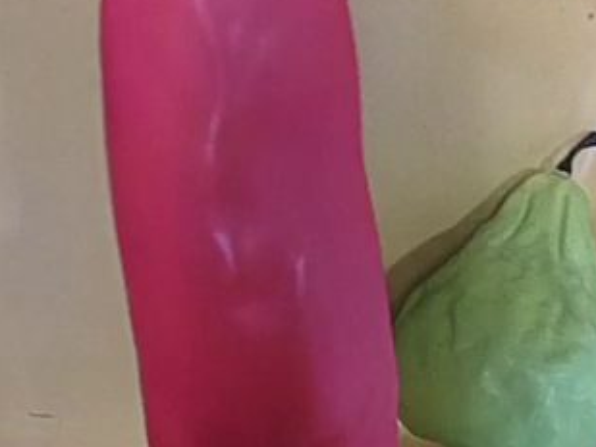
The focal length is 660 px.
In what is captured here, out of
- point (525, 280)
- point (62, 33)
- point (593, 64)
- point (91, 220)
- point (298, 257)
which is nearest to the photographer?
point (298, 257)

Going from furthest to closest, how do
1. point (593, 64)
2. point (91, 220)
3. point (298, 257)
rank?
point (593, 64) → point (91, 220) → point (298, 257)

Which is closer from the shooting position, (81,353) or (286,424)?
(286,424)

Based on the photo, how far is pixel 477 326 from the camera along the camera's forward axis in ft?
0.528

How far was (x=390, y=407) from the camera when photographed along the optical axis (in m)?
0.079

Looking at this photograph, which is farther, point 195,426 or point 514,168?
point 514,168

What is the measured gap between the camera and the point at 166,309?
2.66 inches

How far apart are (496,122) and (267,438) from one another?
0.137 meters

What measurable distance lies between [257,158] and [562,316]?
0.123 meters

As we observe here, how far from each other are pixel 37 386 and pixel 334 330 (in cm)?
12.1

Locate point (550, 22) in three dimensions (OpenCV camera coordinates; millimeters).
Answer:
(73, -56, 172)

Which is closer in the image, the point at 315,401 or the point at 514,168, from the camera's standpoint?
the point at 315,401

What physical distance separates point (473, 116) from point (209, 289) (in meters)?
0.130

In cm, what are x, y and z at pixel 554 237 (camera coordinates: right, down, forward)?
(7.1, 0.5, 17.4)

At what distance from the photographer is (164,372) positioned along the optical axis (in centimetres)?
7.0

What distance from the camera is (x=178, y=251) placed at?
6.5 cm

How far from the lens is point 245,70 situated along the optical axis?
59 millimetres

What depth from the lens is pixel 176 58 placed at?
2.31 inches

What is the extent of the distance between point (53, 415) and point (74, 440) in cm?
1.1

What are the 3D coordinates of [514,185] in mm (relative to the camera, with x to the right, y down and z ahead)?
(66, -11, 195)

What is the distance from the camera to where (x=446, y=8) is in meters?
0.157

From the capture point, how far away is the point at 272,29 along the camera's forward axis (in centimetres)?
5.9

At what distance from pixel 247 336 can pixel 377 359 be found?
0.056 ft
